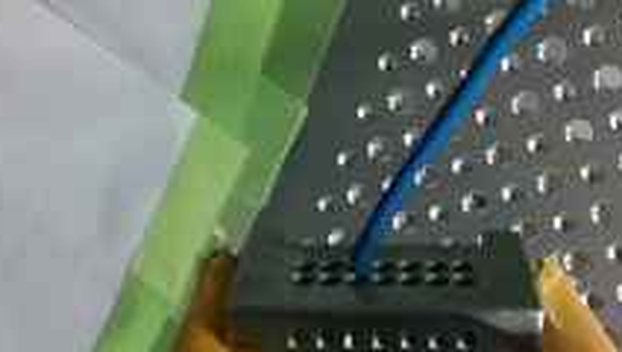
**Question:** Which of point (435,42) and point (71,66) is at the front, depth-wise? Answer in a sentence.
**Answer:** For point (435,42) versus point (71,66), closer to the camera is point (435,42).

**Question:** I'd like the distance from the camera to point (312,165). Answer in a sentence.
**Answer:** The distance between the lens and point (312,165) is 33.4 centimeters.

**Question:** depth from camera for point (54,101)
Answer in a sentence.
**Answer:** In camera coordinates, point (54,101) has a depth of 38.6 centimeters.

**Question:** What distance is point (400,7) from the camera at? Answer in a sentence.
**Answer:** Along the camera's viewing axis, point (400,7) is 30.4 centimeters out.

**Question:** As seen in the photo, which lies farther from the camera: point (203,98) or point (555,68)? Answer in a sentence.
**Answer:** Checking point (203,98) against point (555,68), the farther from the camera turns out to be point (203,98).

